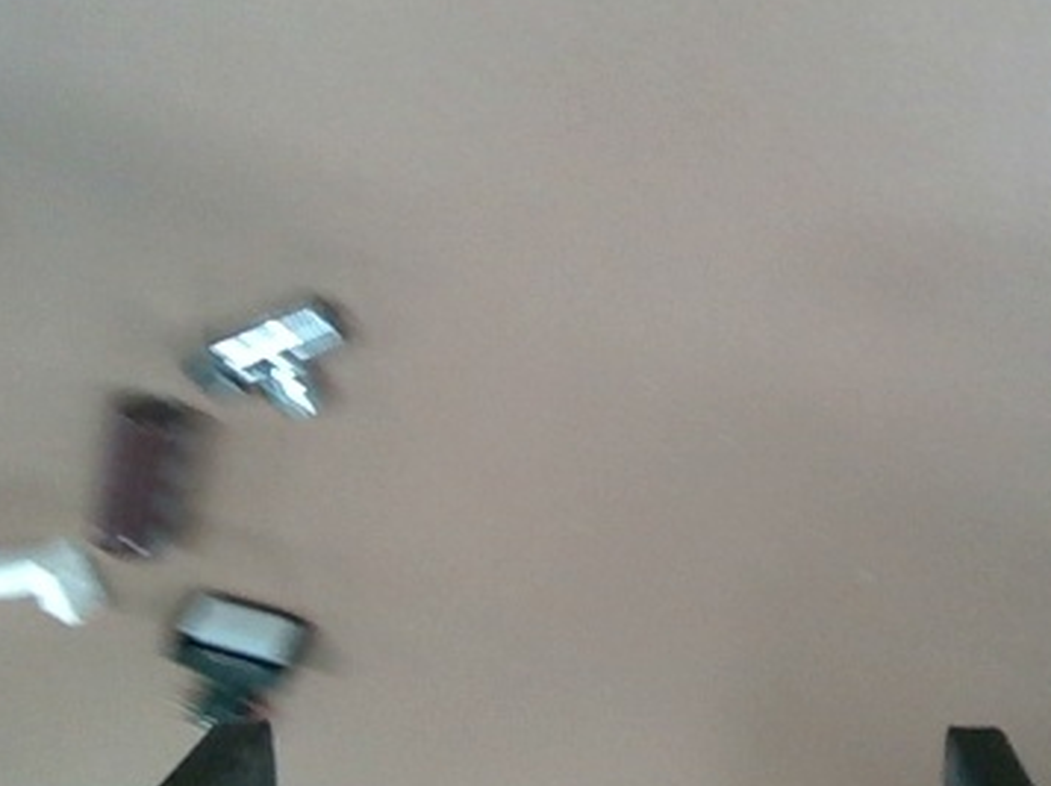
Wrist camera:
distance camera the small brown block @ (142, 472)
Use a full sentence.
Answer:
The range from the camera to the small brown block @ (142, 472) is 0.451 metres.
